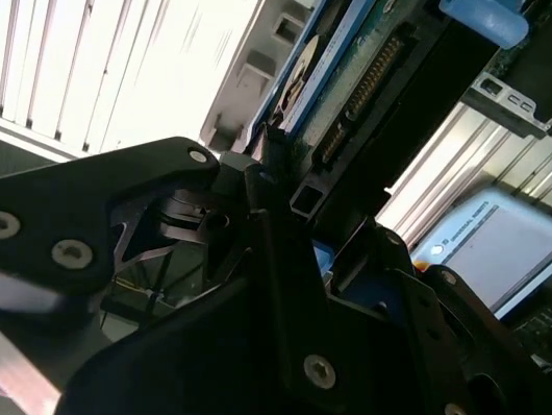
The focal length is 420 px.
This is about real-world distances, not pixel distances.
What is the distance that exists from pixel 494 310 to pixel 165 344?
779 mm

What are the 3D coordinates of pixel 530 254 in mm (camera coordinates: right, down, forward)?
(405, 75, 649)

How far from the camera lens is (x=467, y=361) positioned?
0.100 metres

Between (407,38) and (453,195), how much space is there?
22.63 inches

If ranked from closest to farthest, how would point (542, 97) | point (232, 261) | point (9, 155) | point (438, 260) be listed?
point (232, 261), point (542, 97), point (438, 260), point (9, 155)

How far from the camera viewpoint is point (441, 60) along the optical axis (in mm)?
99

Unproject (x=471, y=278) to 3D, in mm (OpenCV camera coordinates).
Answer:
(320, 117, 675)

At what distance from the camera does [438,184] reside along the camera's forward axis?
613 mm

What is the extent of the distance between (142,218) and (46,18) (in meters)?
0.517

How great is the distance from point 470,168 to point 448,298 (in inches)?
21.38

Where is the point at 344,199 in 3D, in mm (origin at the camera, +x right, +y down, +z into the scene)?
(20, -2, 122)

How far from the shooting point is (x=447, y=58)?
0.099 metres

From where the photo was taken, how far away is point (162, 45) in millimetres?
507

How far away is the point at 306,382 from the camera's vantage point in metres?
0.063

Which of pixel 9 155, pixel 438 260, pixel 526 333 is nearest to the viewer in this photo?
pixel 438 260

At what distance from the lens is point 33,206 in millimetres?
73

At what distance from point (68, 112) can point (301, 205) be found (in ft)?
1.778

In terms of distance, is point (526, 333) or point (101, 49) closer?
point (101, 49)

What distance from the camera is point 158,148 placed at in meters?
0.104

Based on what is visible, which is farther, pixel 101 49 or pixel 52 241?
pixel 101 49

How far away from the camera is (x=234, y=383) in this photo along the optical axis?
0.214 feet

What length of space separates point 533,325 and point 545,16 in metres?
1.850

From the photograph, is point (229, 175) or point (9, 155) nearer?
point (229, 175)
